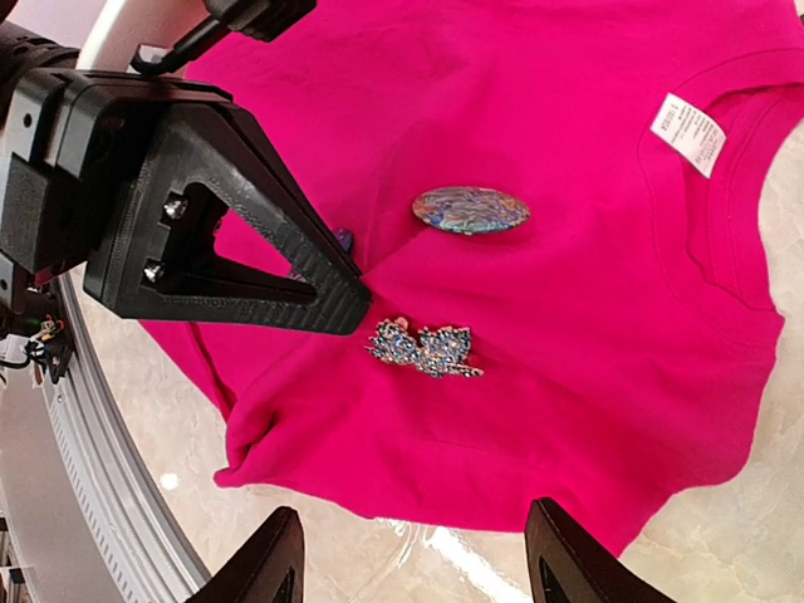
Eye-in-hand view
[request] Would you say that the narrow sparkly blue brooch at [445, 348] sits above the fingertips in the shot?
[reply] yes
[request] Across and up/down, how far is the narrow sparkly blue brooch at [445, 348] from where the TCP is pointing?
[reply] right 13 mm and up 14 mm
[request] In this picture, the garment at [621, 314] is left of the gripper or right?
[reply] right
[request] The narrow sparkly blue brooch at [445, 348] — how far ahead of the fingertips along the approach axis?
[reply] about 59 mm
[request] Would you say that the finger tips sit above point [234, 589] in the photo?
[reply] yes
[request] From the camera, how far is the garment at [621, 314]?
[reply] about 162 mm
